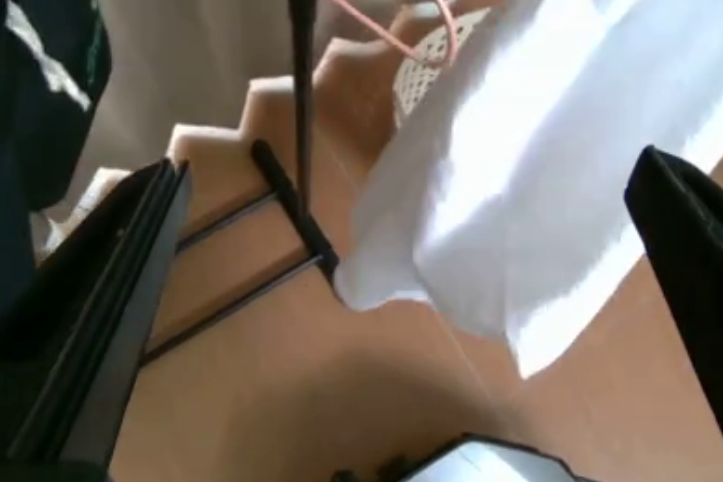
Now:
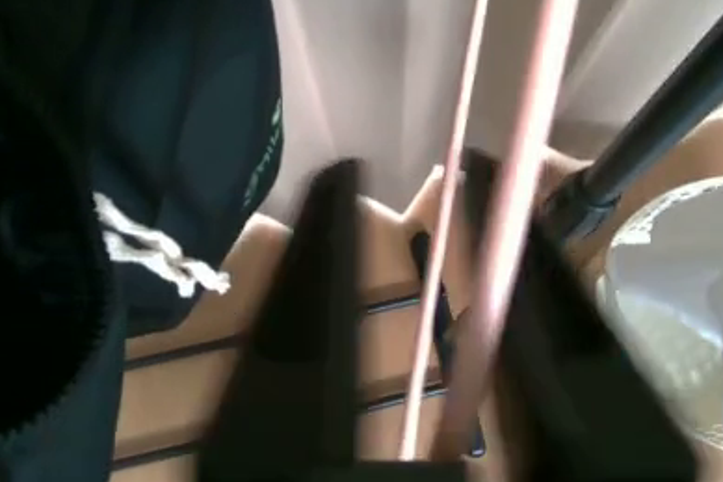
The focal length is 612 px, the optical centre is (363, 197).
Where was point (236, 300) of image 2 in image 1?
hidden
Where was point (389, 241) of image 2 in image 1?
[230, 159]
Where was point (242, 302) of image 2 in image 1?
hidden
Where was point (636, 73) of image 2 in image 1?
out of view
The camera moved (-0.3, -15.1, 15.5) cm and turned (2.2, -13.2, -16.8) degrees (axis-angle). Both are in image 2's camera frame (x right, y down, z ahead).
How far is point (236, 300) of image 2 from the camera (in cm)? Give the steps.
In image 1: hidden, so can't triangulate
Depth ≈ 116.1 cm
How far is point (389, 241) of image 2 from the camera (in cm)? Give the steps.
In image 1: (230, 159)
Lens distortion: small
Without the rotation = (230, 159) rotated by (-2.2, 13.2, 16.8) degrees = (384, 167)
Parallax in y = 167 - 241 = -74 px
Pixels from centre = 167 - 197 = -30 px
Depth = (focal length · move down - pixels from centre · move ahead) / parallax = (612 · (-15.1) - (-30) · 15.5) / (-74) = (-9241.2 - (-465)) / (-74) = -8776.2 / (-74) = 118.6 cm
